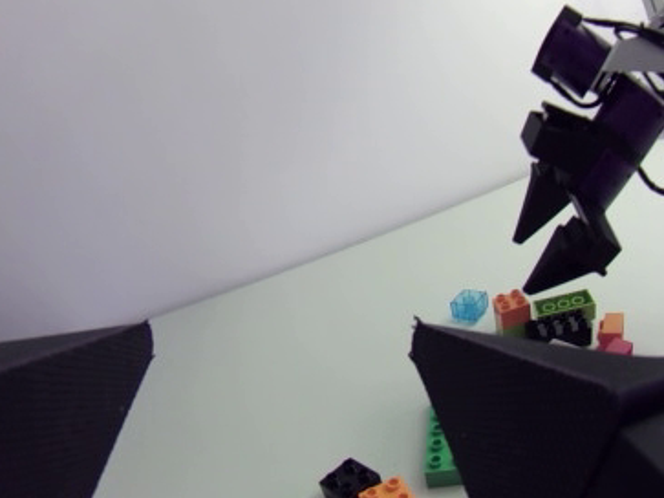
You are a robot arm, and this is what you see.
- What is the direct line distance between the spot at pixel (260, 434) and the spot at pixel (132, 367)? Measure in centimetres. Reply in plain English.
- The distance separating the spot at pixel (260, 434) and the spot at pixel (132, 367) is roughly 31.0 cm.
- From the spot at pixel (353, 321), how far is the spot at pixel (205, 484)? Measure in centimetres. Reply in plain English.
- A string stretched from the spot at pixel (353, 321) to the spot at pixel (205, 484) would measure 28.2 cm.
- Camera distance of the spot at pixel (260, 434)? Measure in centimetres. Reply in plain English.
- The camera is separated from the spot at pixel (260, 434) by 36.0 cm.
